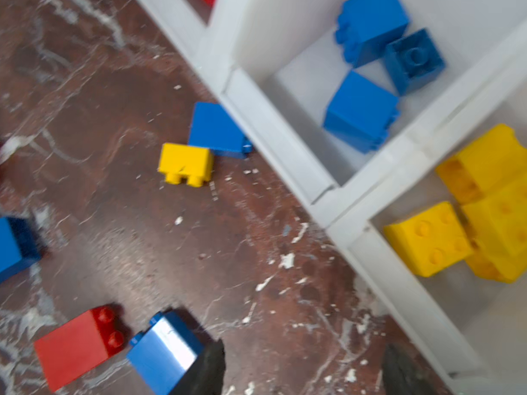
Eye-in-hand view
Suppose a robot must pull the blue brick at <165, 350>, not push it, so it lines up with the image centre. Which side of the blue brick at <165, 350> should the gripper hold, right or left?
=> right
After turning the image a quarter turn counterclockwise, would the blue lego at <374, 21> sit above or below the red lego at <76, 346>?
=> above
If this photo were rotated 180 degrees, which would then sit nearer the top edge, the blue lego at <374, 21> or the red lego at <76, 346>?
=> the red lego
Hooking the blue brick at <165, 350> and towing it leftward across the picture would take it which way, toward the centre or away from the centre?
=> away from the centre
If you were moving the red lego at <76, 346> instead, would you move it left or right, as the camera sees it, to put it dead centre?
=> right
